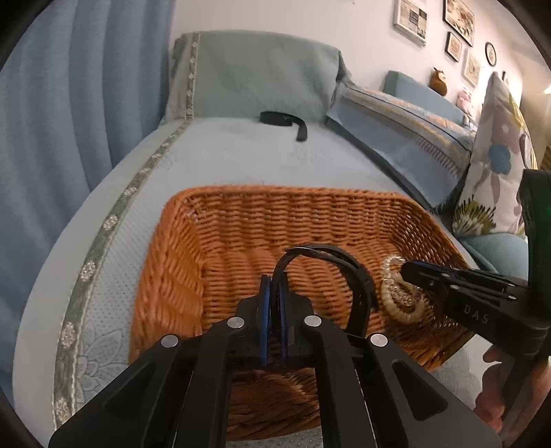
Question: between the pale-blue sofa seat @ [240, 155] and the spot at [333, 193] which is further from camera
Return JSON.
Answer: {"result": "pale-blue sofa seat @ [240, 155]"}

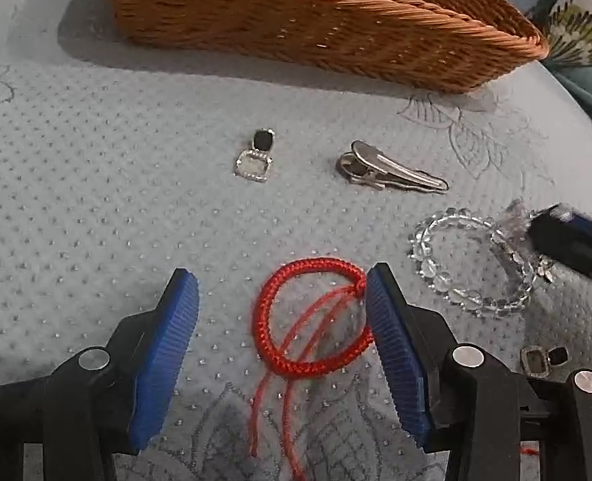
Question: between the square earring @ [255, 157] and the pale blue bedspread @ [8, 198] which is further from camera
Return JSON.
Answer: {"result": "square earring"}

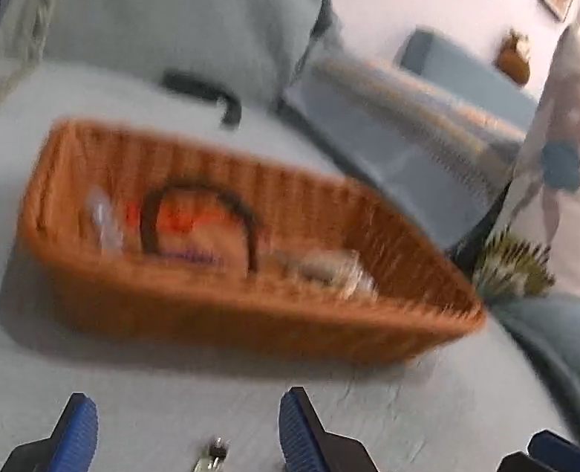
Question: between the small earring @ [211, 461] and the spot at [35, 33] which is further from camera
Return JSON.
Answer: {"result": "spot at [35, 33]"}

